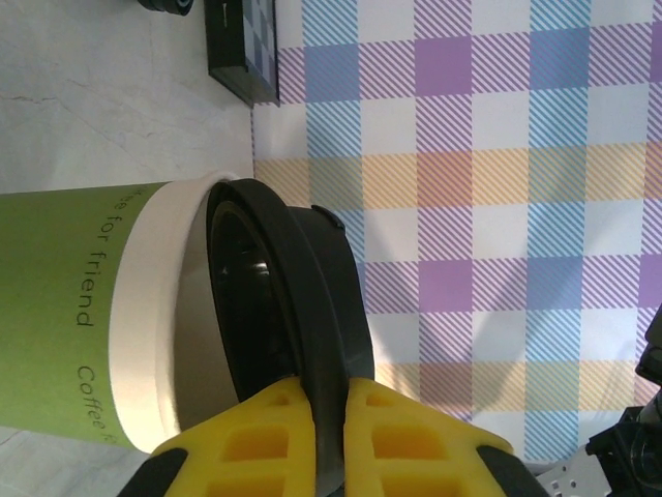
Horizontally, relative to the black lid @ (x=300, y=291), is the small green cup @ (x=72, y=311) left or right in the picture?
left
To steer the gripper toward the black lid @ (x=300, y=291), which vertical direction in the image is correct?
up
